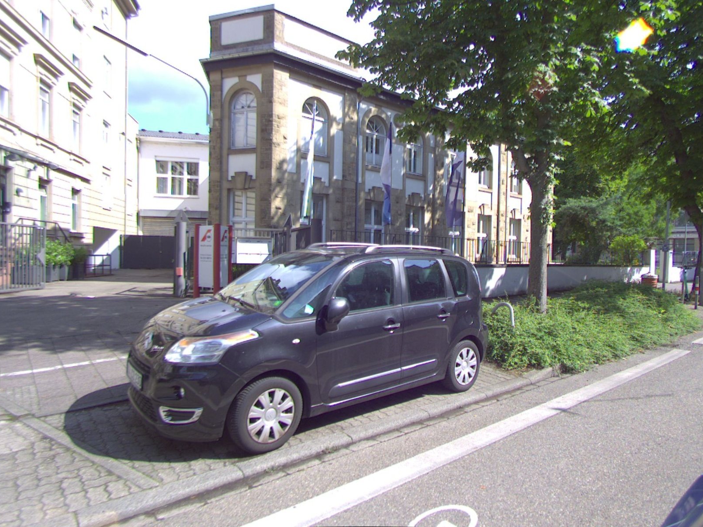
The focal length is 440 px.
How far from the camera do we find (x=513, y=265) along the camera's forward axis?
1418cm

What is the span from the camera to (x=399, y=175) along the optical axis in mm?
19269

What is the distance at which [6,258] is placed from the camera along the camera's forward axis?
11.7 metres

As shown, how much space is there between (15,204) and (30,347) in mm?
13141

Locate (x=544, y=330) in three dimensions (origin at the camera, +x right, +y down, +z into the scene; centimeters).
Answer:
(302, 101, 676)

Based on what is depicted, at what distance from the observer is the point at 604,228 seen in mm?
30981

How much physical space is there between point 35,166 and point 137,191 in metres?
13.9

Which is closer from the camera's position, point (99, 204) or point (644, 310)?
point (644, 310)

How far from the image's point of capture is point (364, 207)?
18043mm

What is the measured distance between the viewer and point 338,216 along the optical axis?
1727 centimetres

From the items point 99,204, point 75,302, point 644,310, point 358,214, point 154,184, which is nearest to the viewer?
point 644,310

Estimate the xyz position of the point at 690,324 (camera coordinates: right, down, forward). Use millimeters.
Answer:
(7804, 1354, 9824)

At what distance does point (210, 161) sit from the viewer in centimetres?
1613

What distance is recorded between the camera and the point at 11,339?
647 cm

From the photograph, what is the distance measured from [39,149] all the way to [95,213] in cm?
607

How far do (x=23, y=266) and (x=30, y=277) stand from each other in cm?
44

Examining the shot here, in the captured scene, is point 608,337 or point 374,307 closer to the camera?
point 374,307

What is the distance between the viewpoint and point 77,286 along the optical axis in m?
13.9

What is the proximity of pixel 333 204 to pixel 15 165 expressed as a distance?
1166 cm

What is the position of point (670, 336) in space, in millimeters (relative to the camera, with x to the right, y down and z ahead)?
(6487, 1420, 8668)

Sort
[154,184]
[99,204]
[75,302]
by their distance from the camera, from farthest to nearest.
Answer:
[154,184] → [99,204] → [75,302]

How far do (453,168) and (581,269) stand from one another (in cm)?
762
